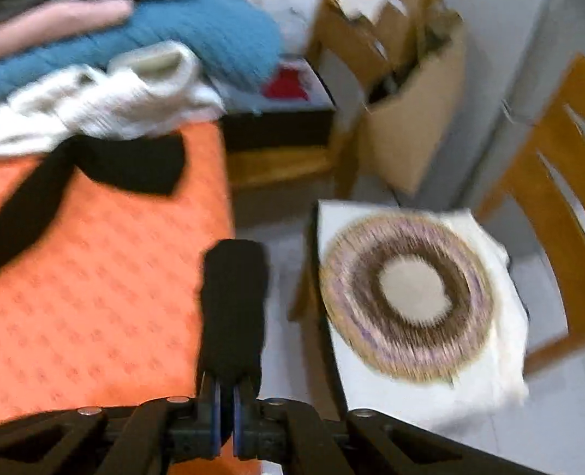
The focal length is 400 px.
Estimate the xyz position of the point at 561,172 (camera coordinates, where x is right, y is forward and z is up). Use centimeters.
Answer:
(50.1, 62.3, 13.4)

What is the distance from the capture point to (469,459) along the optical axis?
64 millimetres

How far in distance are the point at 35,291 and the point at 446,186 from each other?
3.543 ft

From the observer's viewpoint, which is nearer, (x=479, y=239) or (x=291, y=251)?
(x=479, y=239)

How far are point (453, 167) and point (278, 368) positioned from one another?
741 millimetres

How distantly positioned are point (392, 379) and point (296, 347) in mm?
504

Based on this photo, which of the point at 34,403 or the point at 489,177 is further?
the point at 489,177

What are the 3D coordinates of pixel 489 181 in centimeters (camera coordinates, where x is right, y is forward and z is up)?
(51.2, 95.4, 15.4)

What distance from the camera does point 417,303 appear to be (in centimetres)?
71.5

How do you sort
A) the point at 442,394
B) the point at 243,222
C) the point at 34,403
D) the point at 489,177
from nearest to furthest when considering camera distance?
the point at 34,403 < the point at 442,394 < the point at 489,177 < the point at 243,222

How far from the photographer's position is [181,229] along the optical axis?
1.130ft

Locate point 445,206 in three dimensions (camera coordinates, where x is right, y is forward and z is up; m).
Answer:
(0.456, 1.144, 0.098)

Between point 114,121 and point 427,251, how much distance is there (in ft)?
2.05

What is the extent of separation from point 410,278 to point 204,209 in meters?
0.50

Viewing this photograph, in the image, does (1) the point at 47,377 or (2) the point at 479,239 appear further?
(2) the point at 479,239

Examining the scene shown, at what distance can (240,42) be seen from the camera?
382 mm

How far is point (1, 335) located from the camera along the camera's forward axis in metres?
0.26

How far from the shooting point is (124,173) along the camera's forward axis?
0.36 m

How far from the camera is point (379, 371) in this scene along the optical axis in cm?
63.6

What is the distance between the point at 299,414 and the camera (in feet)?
0.29

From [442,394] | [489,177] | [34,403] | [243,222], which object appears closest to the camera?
[34,403]

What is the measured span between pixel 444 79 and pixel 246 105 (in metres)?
0.43

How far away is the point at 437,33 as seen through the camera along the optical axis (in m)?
0.69
